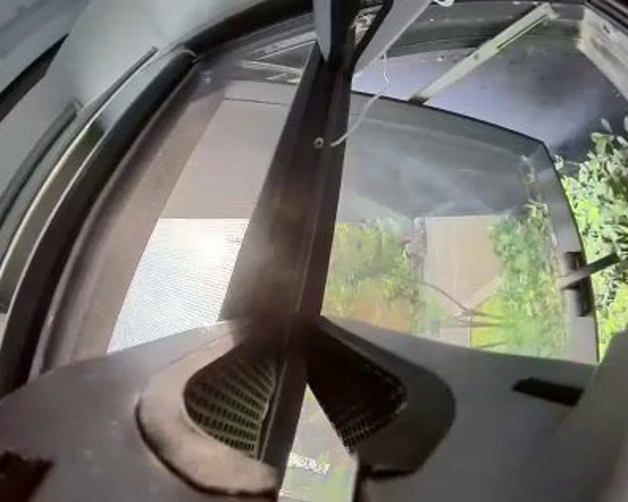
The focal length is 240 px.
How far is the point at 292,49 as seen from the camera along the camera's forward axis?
13.39 inches

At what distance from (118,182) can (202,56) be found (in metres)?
0.326

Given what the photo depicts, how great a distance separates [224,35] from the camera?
0.328 metres

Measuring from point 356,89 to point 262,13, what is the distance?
0.239 m

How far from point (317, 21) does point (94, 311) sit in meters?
0.413

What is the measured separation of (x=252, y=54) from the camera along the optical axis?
0.346m

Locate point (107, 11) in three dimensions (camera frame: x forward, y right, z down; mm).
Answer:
(251, -477, -522)

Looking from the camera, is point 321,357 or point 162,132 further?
point 162,132

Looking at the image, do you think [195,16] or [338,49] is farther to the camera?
[195,16]

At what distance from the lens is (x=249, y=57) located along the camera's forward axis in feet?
1.160

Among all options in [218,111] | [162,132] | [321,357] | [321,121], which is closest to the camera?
[321,357]

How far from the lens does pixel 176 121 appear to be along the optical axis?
1.085 ft

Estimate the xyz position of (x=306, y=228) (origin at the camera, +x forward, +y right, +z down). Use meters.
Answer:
(0.123, -0.004, -0.011)

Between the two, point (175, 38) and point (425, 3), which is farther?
point (175, 38)

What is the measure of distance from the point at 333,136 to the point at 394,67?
1.266 ft

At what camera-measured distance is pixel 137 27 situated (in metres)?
0.307

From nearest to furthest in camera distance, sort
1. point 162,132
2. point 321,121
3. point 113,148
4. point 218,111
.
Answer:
point 321,121 → point 113,148 → point 162,132 → point 218,111

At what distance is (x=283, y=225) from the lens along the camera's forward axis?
0.400ft

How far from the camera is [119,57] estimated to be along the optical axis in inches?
14.90

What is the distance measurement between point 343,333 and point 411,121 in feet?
1.607

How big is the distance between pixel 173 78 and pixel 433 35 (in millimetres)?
489

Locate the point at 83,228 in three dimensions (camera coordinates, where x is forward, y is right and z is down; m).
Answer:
(0.225, -0.288, -0.013)

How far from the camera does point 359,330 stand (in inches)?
3.84
